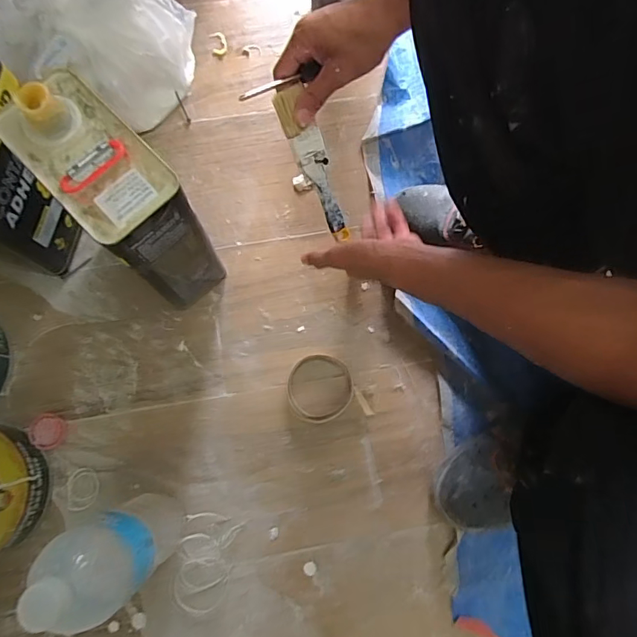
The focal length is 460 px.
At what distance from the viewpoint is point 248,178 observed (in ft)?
2.15

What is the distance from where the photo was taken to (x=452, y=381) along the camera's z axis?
60.4cm

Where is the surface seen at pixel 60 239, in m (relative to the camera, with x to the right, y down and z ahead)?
(-0.325, -0.099, 0.584)

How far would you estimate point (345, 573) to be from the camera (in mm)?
560

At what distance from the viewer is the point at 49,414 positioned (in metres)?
0.58

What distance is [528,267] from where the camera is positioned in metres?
0.36

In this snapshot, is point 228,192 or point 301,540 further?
point 228,192

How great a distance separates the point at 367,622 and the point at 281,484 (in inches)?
7.36

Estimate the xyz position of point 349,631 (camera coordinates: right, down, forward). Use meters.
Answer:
(0.037, 0.369, 0.545)

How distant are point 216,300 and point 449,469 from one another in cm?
36.4

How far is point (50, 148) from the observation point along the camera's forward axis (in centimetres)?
40.4

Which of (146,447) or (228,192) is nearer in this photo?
(146,447)

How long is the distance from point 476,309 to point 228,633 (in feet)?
1.57

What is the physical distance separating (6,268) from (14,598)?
1.348 ft

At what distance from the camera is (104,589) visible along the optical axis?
1.187ft

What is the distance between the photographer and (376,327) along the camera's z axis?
619 mm

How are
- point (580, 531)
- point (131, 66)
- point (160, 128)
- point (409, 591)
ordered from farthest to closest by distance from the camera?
point (160, 128)
point (131, 66)
point (409, 591)
point (580, 531)

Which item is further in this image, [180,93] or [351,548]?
[180,93]

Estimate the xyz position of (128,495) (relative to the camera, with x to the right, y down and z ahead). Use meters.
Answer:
(-0.234, 0.218, 0.568)

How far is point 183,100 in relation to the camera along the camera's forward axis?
2.241 ft

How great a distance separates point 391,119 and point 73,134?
1.398ft

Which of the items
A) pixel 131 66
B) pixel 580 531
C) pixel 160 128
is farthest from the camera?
pixel 160 128

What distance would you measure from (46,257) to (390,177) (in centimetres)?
47.3
